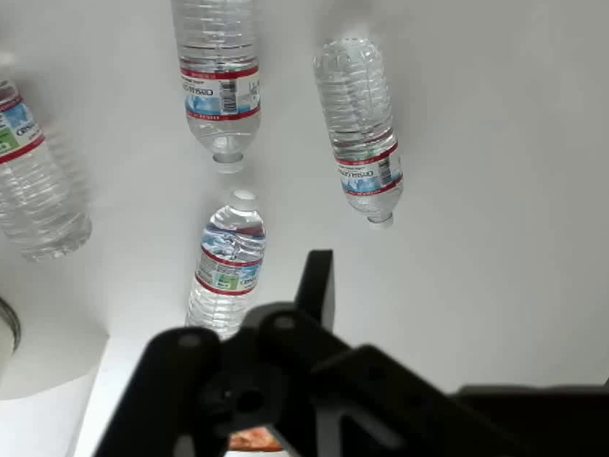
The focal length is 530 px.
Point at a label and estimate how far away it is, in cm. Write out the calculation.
Location: (221, 95)
Opposite edges: (185, 95), (258, 93)
Size in the image = sqrt((258 - 185)^2 + (95 - 93)^2) = 73 px
True size ≈ 6.0 cm
Depth = focal length * true size / size in the image = 530 * 6.0 / 73 = 43.6 cm
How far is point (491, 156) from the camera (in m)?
0.612
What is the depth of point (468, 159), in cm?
60.7
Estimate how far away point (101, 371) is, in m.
0.611
